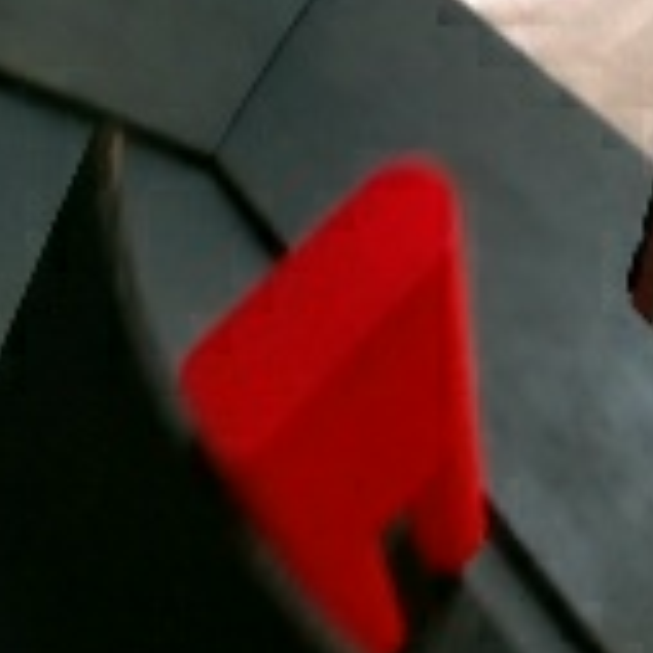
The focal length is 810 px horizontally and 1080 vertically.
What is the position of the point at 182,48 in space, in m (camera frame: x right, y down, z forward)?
(-0.080, -0.117, 0.455)

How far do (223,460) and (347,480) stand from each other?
31 millimetres

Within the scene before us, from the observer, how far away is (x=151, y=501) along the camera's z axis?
0.145 meters

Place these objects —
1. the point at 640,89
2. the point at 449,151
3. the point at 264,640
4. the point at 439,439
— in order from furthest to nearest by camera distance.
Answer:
the point at 640,89
the point at 449,151
the point at 439,439
the point at 264,640

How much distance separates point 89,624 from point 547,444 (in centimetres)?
25.2

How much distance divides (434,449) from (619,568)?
0.193 m

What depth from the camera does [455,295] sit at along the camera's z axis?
14.7cm

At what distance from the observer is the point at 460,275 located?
0.147 metres

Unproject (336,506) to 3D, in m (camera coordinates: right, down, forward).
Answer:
(0.002, 0.025, 0.155)

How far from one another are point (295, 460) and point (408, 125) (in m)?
0.358

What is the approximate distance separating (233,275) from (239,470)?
0.267 metres

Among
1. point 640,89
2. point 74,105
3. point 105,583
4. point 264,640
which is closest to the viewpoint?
point 264,640

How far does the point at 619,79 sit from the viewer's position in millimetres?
541

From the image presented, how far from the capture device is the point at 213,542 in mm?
136

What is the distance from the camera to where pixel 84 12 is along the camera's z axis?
1.333 feet

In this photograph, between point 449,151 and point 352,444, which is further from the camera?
point 449,151

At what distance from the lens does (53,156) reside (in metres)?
0.364

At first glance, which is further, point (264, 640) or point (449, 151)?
point (449, 151)

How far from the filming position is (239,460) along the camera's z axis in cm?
12.9

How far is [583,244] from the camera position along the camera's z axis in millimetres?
419

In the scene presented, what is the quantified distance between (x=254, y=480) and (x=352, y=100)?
37.9 cm

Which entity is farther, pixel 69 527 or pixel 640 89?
pixel 640 89

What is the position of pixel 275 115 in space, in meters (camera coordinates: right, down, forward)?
(-0.030, -0.096, 0.487)
